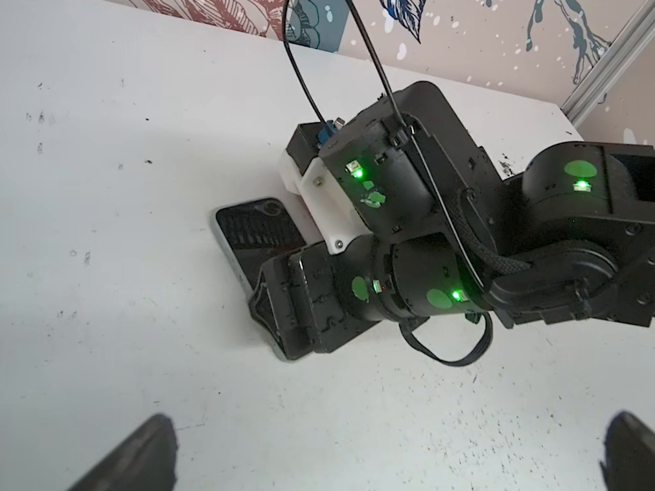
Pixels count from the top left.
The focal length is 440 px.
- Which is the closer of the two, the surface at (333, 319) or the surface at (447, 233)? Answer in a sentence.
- Between the surface at (333, 319) and the surface at (447, 233), the lens is nearest to the surface at (447, 233).
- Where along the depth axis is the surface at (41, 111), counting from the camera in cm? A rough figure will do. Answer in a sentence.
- The distance from the camera to the surface at (41, 111) comes out to 44cm.
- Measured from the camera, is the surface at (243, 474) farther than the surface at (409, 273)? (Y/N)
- Y.
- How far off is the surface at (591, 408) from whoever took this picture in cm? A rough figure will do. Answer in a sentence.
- The distance from the camera to the surface at (591, 408) comes out to 44cm.
